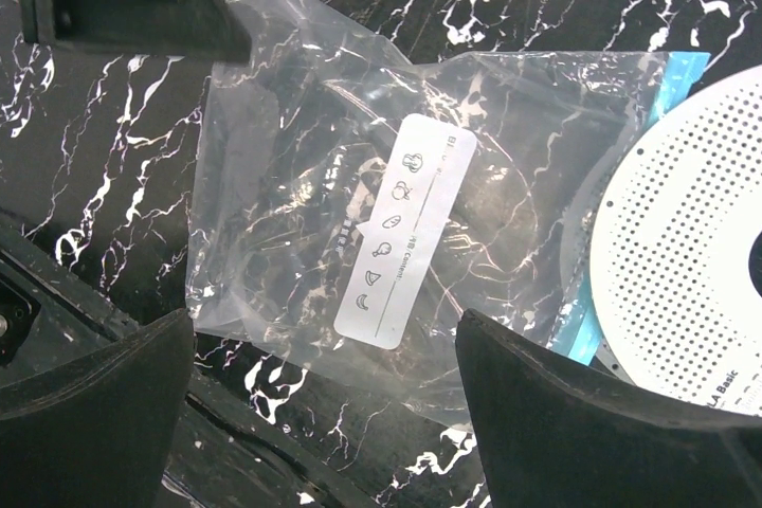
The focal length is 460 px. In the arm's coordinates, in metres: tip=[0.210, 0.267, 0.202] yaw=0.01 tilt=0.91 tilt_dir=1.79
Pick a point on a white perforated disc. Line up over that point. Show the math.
White perforated disc: at (689, 323)
Where the gripper would land: (391, 286)
Error right in the picture: about 0.159 m
Error up in the picture: about -0.014 m
Picture right, in the arm's axes = (cos(yaw), sin(yaw)) = (cos(0.01), sin(0.01)) = (1.000, 0.010)
Picture up, in the arm's axes = (-sin(yaw), cos(yaw)) = (-0.010, 1.000)
Move = error right * picture right + error up * picture up = 0.159 * (1.000, 0.010) + (-0.014) * (-0.010, 1.000) = (0.159, -0.012) m
New position = tip + move = (0.210, 0.267) + (0.159, -0.012) = (0.369, 0.255) m
Distance to move = sqrt(0.159^2 + (-0.012)^2) = 0.159 m
Lined up before the move (within 0.02 m)? 0.159 >= 0.02, so no
